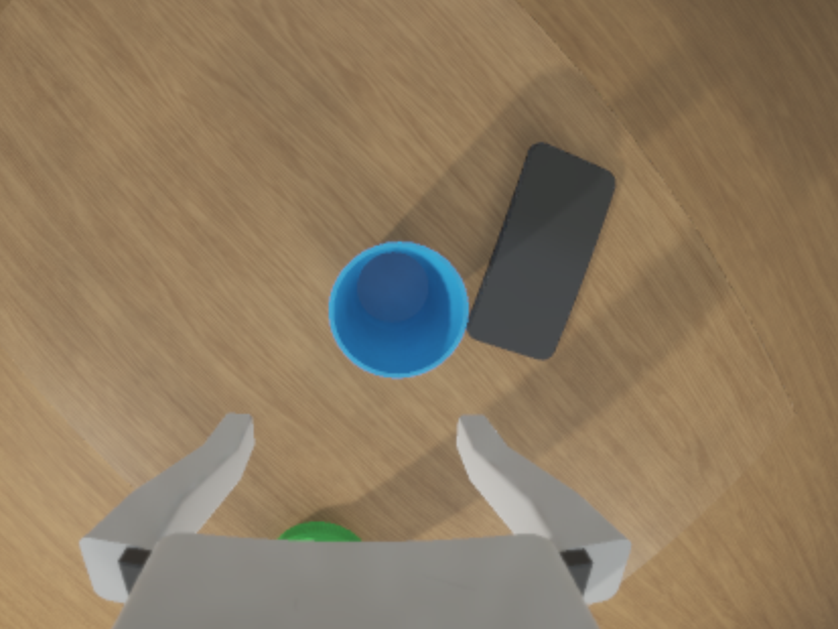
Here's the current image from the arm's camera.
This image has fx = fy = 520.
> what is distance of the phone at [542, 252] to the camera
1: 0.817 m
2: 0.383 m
2: 0.383 m
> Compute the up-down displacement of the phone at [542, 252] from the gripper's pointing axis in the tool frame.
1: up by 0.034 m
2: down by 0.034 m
1: up by 0.034 m
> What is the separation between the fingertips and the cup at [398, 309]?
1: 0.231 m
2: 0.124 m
1: 0.231 m
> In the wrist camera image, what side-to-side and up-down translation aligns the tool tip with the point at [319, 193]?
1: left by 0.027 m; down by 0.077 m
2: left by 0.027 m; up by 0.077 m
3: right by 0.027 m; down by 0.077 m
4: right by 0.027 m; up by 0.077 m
2: left by 0.027 m; up by 0.077 m
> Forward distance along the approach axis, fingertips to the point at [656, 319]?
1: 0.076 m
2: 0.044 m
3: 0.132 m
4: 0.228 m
4: 0.228 m
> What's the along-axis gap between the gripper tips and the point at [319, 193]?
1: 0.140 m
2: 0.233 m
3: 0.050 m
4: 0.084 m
2: 0.233 m
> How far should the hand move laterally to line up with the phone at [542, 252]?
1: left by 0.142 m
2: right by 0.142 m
2: right by 0.142 m
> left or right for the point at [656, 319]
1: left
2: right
2: right
